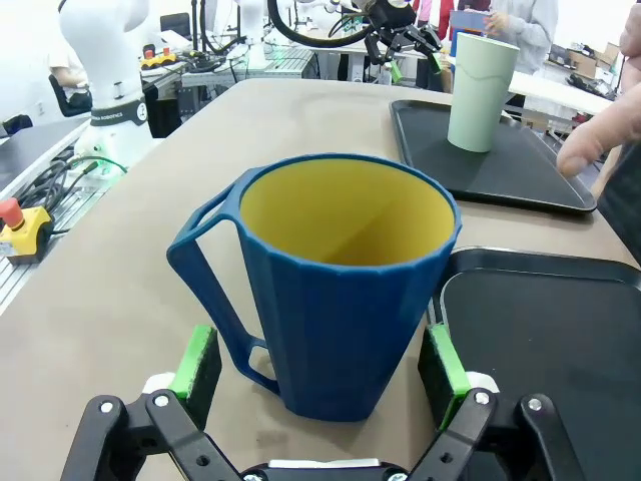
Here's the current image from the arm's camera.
In this image, is the blue cup at pixel (341,291) over 22 centimetres away from the camera? Return JSON. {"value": false}
Could you estimate how far pixel (391,208) is from the camera, in cm? Return JSON. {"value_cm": 16.1}
Depth-wise, which is further back, pixel (462,390) or pixel (550,184)? Return JSON. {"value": "pixel (550,184)"}
Which is more close to camera, pixel (351,125) or pixel (602,286)? Return JSON. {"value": "pixel (602,286)"}
